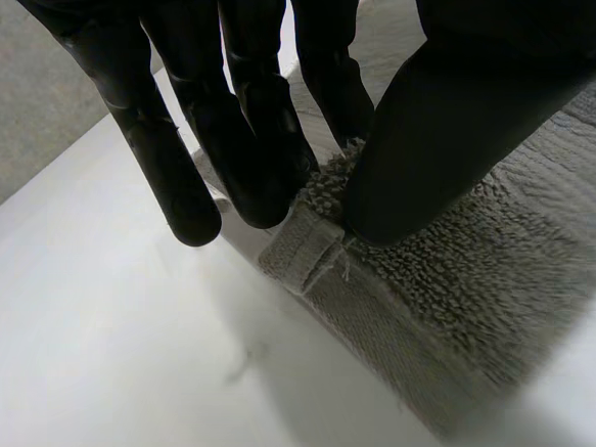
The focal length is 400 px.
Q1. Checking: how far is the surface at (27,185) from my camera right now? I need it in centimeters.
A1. 60.0 centimeters

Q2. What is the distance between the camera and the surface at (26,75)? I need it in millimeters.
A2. 564 millimeters

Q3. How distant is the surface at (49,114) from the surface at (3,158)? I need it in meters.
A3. 0.090 meters

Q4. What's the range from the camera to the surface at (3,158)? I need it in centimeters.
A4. 58.6 centimeters

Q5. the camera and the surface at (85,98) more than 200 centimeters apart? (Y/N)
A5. N

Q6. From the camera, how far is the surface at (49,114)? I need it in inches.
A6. 23.4 inches

